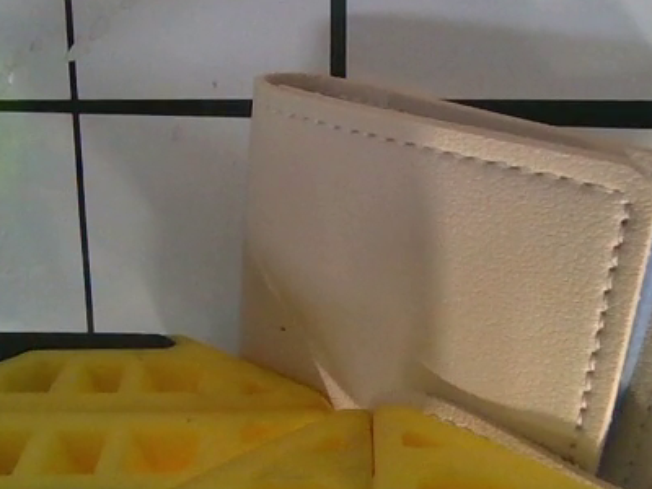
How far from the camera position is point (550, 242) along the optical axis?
0.076 m

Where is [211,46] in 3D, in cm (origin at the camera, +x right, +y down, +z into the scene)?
(-2.6, -4.5, 14.4)

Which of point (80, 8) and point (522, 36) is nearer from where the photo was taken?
point (522, 36)

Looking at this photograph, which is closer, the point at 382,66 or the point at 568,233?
the point at 568,233

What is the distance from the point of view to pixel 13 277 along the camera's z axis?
9.20 inches

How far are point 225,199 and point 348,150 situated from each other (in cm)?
6.1

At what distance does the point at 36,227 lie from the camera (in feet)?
0.705

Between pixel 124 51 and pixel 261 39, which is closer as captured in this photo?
pixel 261 39

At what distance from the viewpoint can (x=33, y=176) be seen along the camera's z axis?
0.692ft

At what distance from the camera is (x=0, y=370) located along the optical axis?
0.375ft

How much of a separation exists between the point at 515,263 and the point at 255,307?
2.15 inches

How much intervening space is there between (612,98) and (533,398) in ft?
0.143

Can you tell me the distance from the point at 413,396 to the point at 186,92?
9.3cm

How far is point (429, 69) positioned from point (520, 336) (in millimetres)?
50

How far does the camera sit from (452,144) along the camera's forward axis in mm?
82

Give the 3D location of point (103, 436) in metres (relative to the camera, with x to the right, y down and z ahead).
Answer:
(-0.033, 0.028, 0.099)

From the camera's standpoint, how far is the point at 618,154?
2.92 inches

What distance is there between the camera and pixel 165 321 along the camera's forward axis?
0.174m

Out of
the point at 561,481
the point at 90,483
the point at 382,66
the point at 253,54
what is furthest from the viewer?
the point at 253,54

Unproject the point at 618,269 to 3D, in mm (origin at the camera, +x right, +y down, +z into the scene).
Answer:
(34, 3, 73)

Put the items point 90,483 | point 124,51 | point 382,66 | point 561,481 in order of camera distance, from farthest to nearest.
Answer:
point 124,51 → point 382,66 → point 90,483 → point 561,481

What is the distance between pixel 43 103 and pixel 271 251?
0.124 m

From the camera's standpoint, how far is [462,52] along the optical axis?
0.103 m
